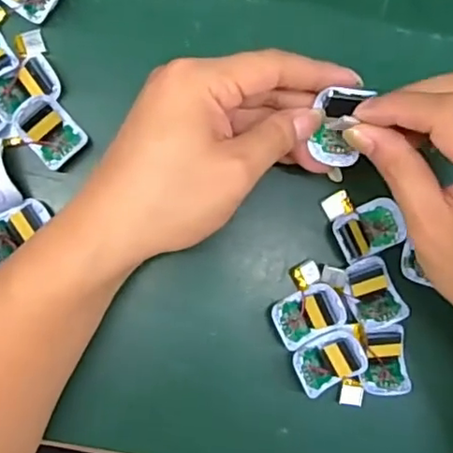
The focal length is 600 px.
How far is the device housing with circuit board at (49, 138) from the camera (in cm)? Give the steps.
Opposite edges: (22, 103), (72, 158)
True span ≈ 4.4 cm
Span in the image = √((72 − 22)² + (158 − 103)²) = 74 px
Depth = focal length × true span ÷ span in the image = 600 × 4.4 ÷ 74 = 35.7 cm
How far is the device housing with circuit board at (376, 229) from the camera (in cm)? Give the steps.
Opposite edges: (336, 242), (402, 214)
True span ≈ 4.4 cm
Span in the image = √((402 − 336)² + (242 − 214)²) = 72 px
Depth = focal length × true span ÷ span in the image = 600 × 4.4 ÷ 72 = 36.7 cm
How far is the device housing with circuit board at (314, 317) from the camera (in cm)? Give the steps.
Opposite edges: (275, 330), (341, 297)
True span ≈ 4.5 cm
Span in the image = √((341 − 275)² + (330 − 297)²) = 74 px
Depth = focal length × true span ÷ span in the image = 600 × 4.5 ÷ 74 = 36.5 cm
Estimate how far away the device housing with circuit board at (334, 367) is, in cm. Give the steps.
Opposite edges: (297, 377), (361, 345)
True span ≈ 4.4 cm
Span in the image = √((361 − 297)² + (377 − 345)²) = 72 px
Depth = focal length × true span ÷ span in the image = 600 × 4.4 ÷ 72 = 36.7 cm
